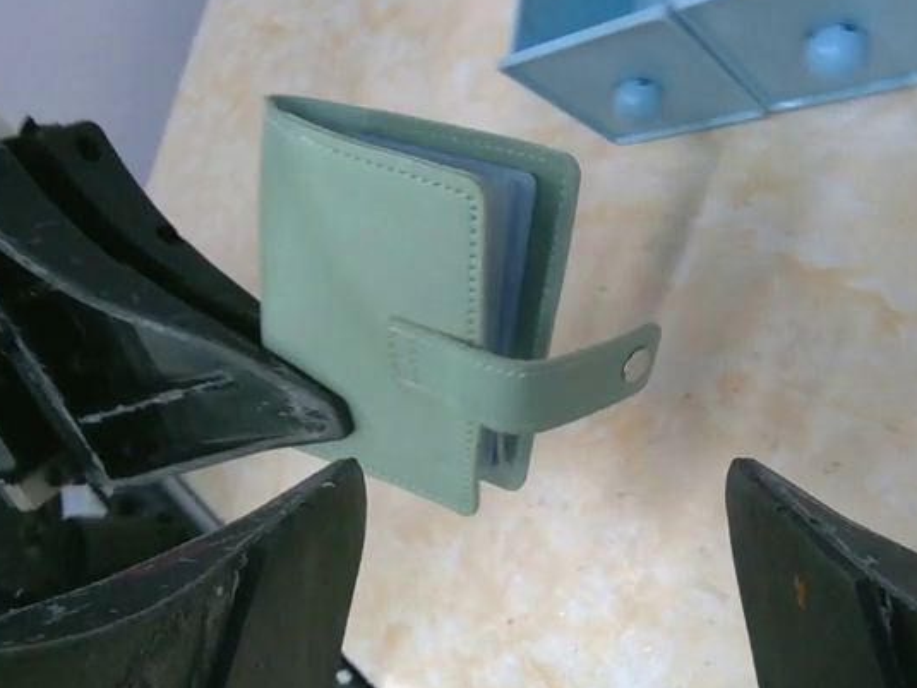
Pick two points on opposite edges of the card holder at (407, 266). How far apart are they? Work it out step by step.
Real span: about 10.6 cm
Edge pixels: (262, 279), (653, 360)
Apparent span = sqrt((653 - 262)^2 + (360 - 279)^2) = 399 px
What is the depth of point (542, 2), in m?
0.29
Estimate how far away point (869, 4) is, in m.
0.22
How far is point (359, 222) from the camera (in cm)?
17.5
